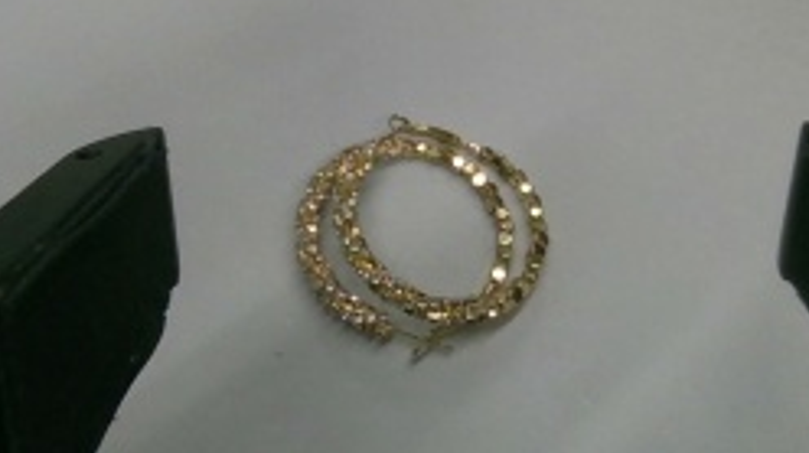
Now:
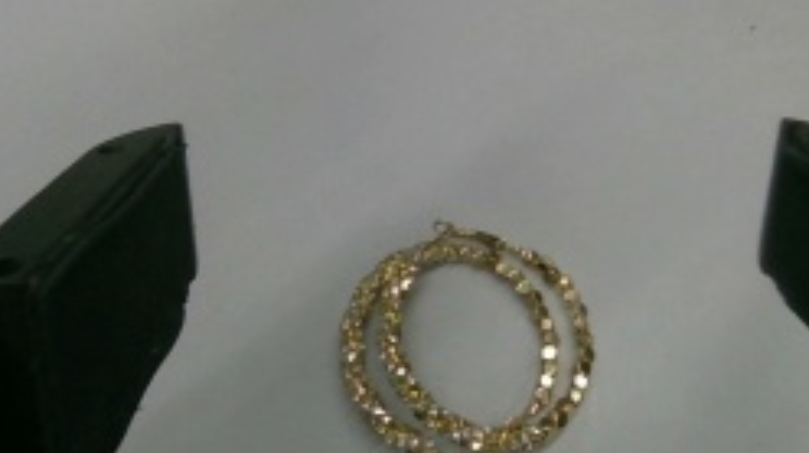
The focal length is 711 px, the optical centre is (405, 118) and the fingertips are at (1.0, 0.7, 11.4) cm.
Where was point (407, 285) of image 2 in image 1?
[362, 171]
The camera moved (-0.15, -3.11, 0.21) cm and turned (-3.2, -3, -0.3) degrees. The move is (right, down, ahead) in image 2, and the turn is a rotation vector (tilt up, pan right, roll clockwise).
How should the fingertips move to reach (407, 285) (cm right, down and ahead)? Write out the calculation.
Same point in image 1: (362, 171)
Lens distortion: small
With the camera's turn undone = (362, 171) rotated by (3.2, 3, 0.3) degrees = (399, 131)
Disparity in y = 131 - 285 = -154 px
Pixels from centre = 131 - 118 = 13 px
Depth = (focal length * move down - pixels from centre * move ahead) / disparity = (711 * (-3.11) - 13 * 0.21) / (-154) = (-2211.21 - 2.73) / (-154) = -2213.94 / (-154) = 14.4 cm
Right of the camera = (x - centre x) * depth / focal length = (407 - 405) * 14.4 / 711 = 0.0 cm
Down from the camera = (y - centre y) * depth / focal length = (285 - 118) * 14.4 / 711 = 3.4 cm
From the fingertips = (right, down, depth) - fingertips = (0.0, 3.4, 14.4) - (1.0, 0.7, 11.4) = (-1.0, 2.7, 3.0) cm
Between the fingers? no
